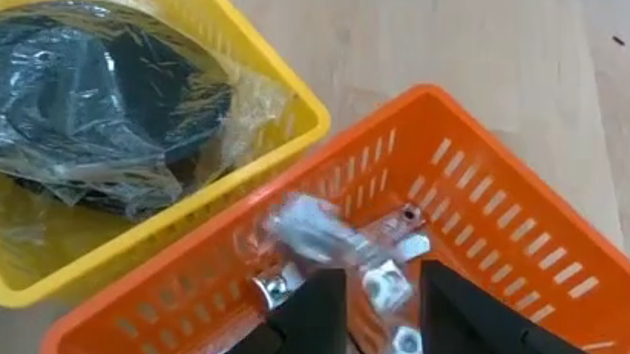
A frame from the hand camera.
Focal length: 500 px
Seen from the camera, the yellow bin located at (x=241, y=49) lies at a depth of 7 in.
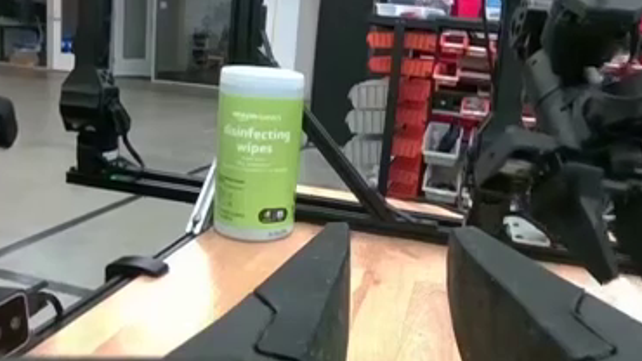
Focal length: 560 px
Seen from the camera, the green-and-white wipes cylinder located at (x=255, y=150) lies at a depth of 27 in.
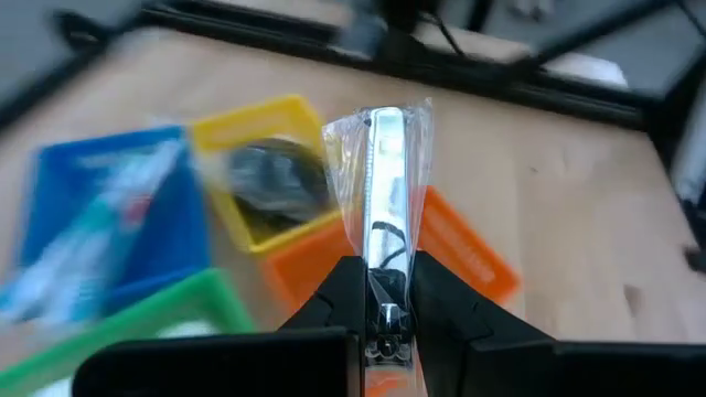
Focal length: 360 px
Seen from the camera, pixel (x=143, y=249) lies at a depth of 12 in.
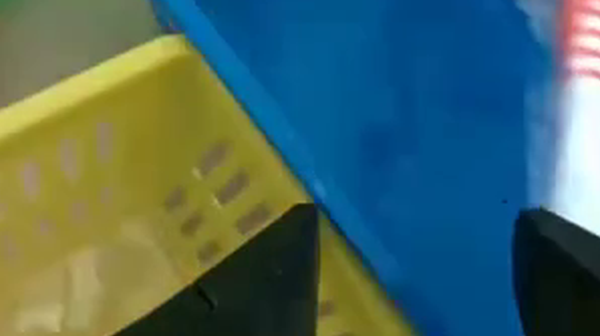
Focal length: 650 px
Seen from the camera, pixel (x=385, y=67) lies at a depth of 7 in.
